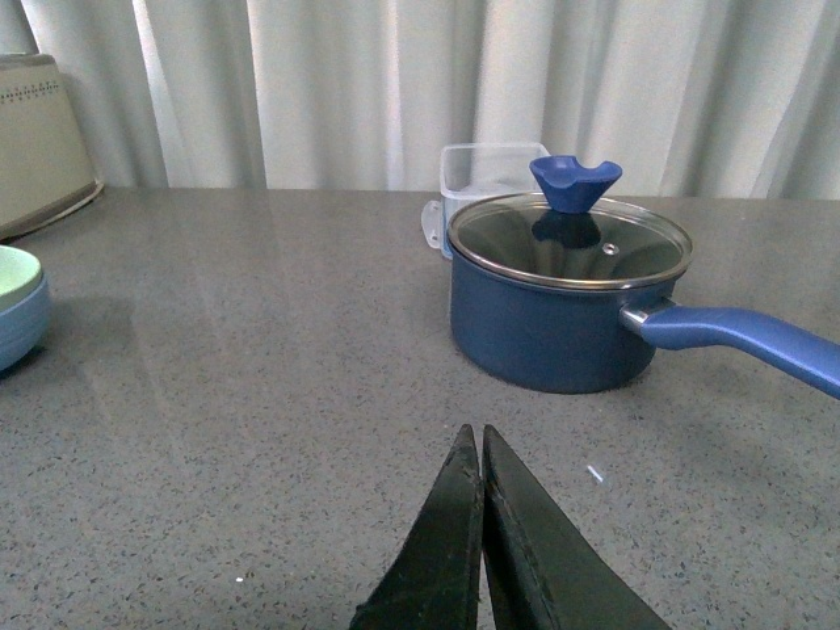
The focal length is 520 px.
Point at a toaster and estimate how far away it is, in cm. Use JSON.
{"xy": [47, 180], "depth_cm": 65.9}
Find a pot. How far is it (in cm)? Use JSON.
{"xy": [593, 292], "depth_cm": 31.1}
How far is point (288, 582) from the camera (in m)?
0.245
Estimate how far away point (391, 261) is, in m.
0.557
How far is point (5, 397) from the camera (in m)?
0.361
